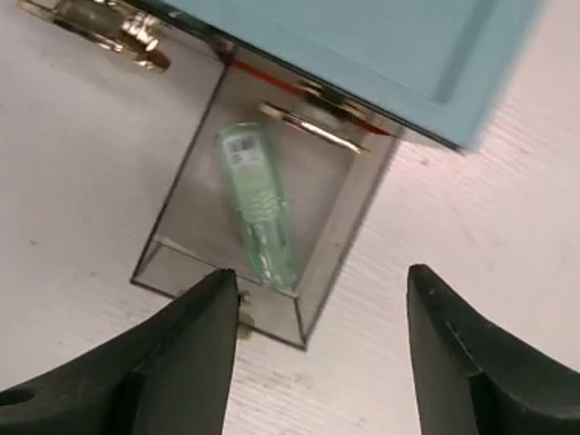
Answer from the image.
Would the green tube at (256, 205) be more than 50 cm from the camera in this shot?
nope
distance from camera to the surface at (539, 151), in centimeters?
32.4 cm
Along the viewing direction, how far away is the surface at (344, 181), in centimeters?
32.1 cm
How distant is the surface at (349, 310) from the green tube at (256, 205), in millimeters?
77 mm
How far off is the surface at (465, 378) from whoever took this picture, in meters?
0.080 m
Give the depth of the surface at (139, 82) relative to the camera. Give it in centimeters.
30.8 cm
